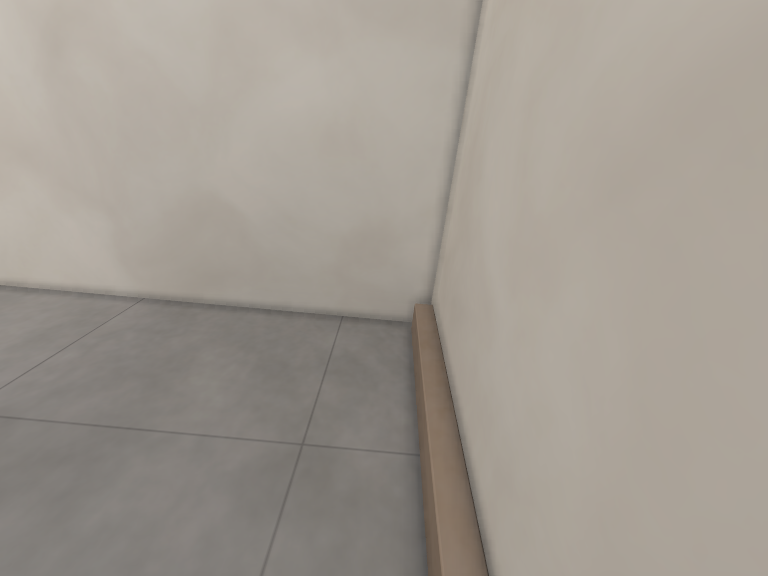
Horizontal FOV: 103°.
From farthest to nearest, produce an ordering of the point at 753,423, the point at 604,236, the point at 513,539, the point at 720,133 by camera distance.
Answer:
the point at 513,539 → the point at 604,236 → the point at 720,133 → the point at 753,423

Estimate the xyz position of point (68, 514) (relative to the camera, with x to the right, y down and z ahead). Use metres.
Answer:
(-0.498, 0.358, 0.479)

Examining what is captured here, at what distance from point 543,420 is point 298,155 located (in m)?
0.836

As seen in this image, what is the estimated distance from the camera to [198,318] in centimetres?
98.2

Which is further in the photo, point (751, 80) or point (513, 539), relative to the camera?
point (513, 539)

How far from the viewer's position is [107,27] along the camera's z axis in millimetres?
731

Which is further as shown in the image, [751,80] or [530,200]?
[530,200]

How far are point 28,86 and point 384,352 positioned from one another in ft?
3.879

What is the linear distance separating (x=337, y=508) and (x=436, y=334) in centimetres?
45.9

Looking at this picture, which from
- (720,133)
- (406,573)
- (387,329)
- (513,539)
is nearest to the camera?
(720,133)

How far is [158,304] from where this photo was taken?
1037mm

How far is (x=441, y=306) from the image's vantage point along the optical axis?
0.840m

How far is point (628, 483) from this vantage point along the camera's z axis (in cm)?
18.7

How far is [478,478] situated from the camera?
1.450ft

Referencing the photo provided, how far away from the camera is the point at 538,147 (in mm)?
347

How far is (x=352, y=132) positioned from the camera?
2.654 feet

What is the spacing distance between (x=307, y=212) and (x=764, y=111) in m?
0.883

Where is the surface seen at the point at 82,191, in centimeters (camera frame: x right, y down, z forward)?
(-90.4, -28.9, 90.9)

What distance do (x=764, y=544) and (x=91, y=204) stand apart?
53.82 inches

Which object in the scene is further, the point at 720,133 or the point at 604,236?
the point at 604,236

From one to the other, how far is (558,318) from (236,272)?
3.215 ft

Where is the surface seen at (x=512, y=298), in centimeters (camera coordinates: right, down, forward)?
(16.1, 1.3, 38.1)

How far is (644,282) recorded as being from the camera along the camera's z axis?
189mm
